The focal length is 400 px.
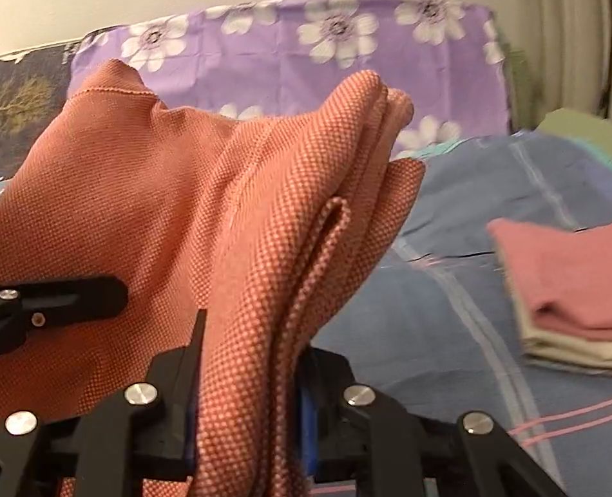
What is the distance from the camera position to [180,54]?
1050mm

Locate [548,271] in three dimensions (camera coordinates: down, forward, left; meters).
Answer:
(0.029, 0.354, -0.256)

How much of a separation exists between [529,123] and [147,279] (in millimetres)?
1446

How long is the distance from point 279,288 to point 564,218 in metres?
0.672

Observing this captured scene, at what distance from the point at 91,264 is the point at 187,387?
0.074 m

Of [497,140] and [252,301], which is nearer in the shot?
[252,301]

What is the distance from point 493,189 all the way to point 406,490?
0.732 metres

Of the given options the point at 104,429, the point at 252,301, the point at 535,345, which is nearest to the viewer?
the point at 104,429

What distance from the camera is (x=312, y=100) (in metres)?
1.074

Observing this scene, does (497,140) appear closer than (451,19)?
Yes

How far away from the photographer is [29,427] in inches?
2.27

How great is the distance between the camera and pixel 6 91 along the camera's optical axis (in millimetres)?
1005

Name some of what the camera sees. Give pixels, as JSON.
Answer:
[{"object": "blue plaid bedspread", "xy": [569, 454]}]

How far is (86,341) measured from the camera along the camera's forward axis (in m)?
0.124

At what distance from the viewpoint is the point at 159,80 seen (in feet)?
3.443

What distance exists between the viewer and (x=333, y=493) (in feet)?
0.745

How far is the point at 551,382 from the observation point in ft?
0.870

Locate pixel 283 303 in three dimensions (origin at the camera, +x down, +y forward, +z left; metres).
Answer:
(0.013, 0.094, 0.005)
